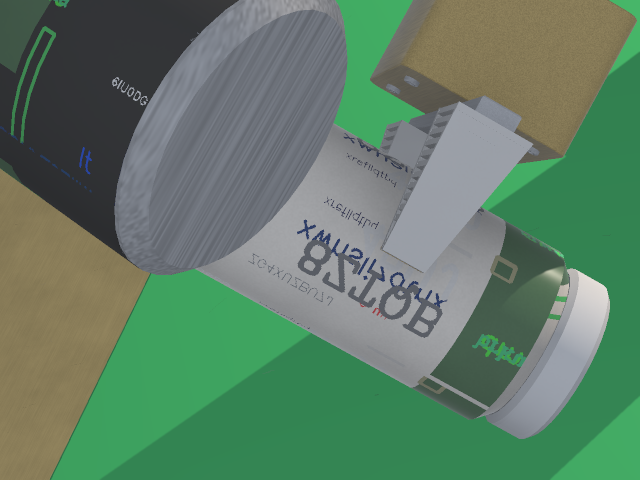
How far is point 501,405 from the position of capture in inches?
23.37

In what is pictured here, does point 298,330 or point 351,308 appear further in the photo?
point 298,330

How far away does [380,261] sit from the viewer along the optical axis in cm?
57.3

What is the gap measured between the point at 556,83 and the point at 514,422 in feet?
0.357

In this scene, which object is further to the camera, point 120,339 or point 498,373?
point 120,339

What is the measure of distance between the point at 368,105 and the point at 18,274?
135.1 cm

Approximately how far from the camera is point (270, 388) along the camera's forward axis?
75.0 cm

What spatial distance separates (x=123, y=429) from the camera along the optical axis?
2.464ft

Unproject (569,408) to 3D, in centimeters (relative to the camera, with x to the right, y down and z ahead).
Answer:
(9.4, 6.4, 70.8)

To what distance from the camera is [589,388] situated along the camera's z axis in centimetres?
71.3

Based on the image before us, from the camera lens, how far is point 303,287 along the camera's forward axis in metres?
0.577

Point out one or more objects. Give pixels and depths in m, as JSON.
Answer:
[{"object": "jar", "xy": [435, 323], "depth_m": 0.577}]

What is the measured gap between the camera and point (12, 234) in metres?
2.216

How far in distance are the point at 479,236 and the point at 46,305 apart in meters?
1.572

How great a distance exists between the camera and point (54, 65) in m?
0.349

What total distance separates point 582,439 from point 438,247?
162mm

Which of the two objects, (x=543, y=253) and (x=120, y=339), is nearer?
(x=543, y=253)

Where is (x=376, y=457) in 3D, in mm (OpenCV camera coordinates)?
(21, 83, 712)
